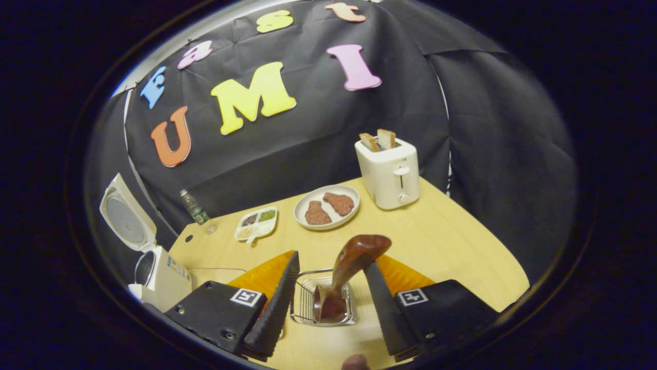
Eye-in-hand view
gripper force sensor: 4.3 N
between the point at [328, 296] and the divided dish at [256, 223] which is further from camera
the divided dish at [256, 223]

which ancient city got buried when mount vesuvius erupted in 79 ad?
pompeii was buried by the eruption of mount vesuvius.

Distance of the toaster at [390, 172] relative to the divided dish at [256, 223]?
448 millimetres

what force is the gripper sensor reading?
4.3 newtons

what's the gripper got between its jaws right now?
a shiny reddish-brown object

What is the true 3D distance from the point at [208, 111] to the bottle at [197, 210]?
510 millimetres

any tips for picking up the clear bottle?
grip it gently and keep it upright

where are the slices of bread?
the bread slices are sticking out of the top of the white toaster.

